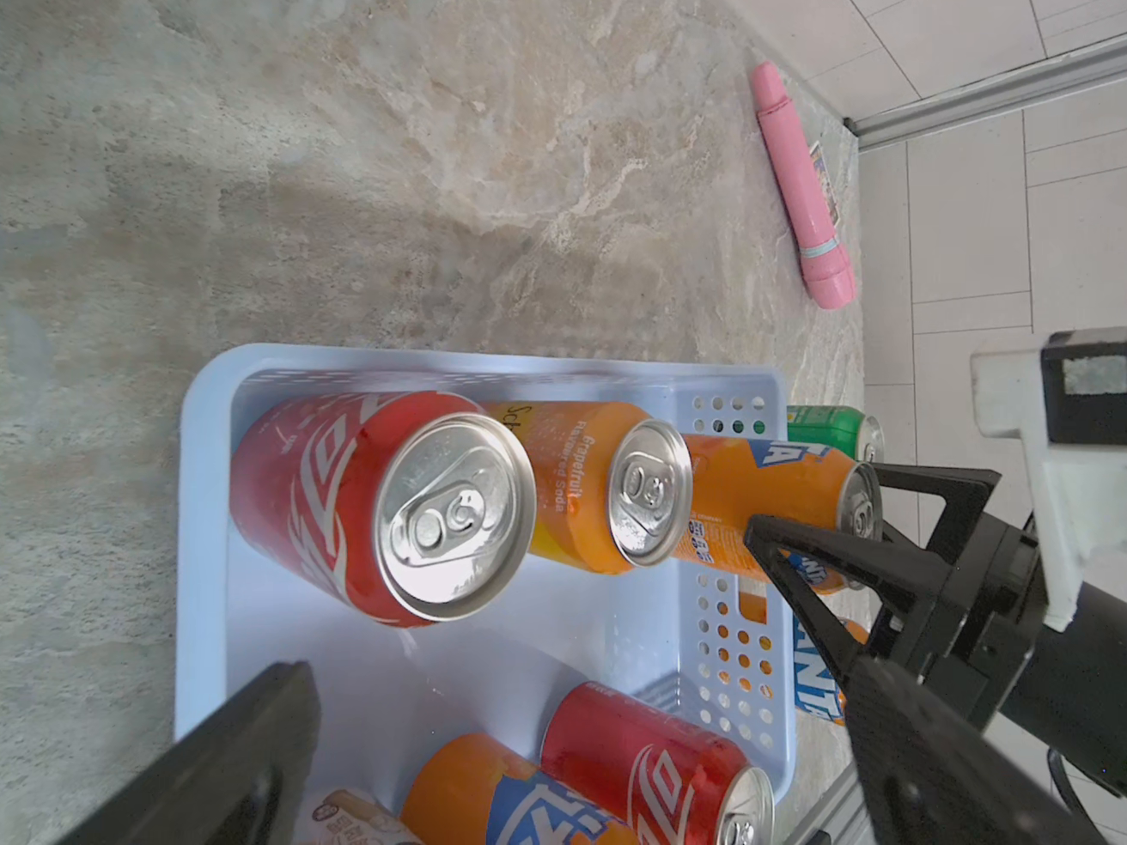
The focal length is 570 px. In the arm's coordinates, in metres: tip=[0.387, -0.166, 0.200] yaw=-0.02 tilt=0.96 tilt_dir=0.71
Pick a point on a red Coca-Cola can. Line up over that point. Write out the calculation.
Red Coca-Cola can: at (382, 489)
Spot straight below the gripper: (365, 591)
Offset right in the image ≈ 0.000 m
Offset up in the image ≈ 0.025 m
Image right, in the arm's axes = (cos(yaw), sin(yaw)) = (cos(-0.02), sin(-0.02)) = (1.000, -0.020)
Image up, in the arm's axes = (-sin(yaw), cos(yaw)) = (0.020, 1.000)
Move = offset right × image right + offset up × image up = 0.000 × (1.000, -0.020) + 0.025 × (0.020, 1.000) = (0.001, 0.025) m
New position = tip + move = (0.387, -0.166) + (0.001, 0.025) = (0.388, -0.141) m
Distance to move = √(0.001² + 0.025²) = 0.025 m
Lined up before the move (within 0.02 m)? 0.025 ≥ 0.02, so no
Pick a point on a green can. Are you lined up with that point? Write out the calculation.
Green can: at (841, 428)
Spot straight below the gripper: (365, 591)
Offset right in the image ≈ 0.335 m
Offset up in the image ≈ 0.037 m
Image right, in the arm's axes = (cos(yaw), sin(yaw)) = (cos(-0.02), sin(-0.02)) = (1.000, -0.020)
Image up, in the arm's axes = (-sin(yaw), cos(yaw)) = (0.020, 1.000)
Move = offset right × image right + offset up × image up = 0.335 × (1.000, -0.020) + 0.037 × (0.020, 1.000) = (0.336, 0.030) m
New position = tip + move = (0.387, -0.166) + (0.336, 0.030) = (0.723, -0.136) m
Distance to move = √(0.336² + 0.030²) = 0.337 m
Lined up (within 0.02 m)? 0.337 ≥ 0.02, so no
